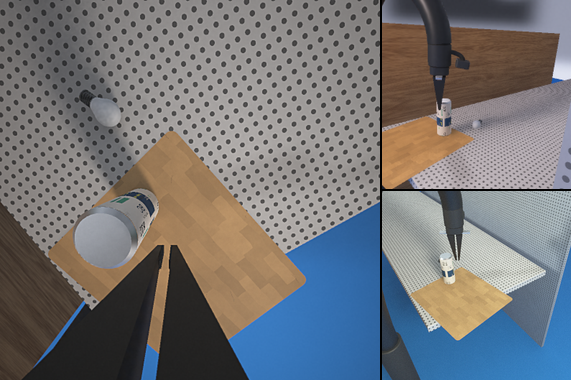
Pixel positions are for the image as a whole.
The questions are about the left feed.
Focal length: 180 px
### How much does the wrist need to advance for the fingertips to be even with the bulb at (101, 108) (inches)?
Around 3.4 in to go.

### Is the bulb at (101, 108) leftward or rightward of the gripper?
Left for the bulb at (101, 108).

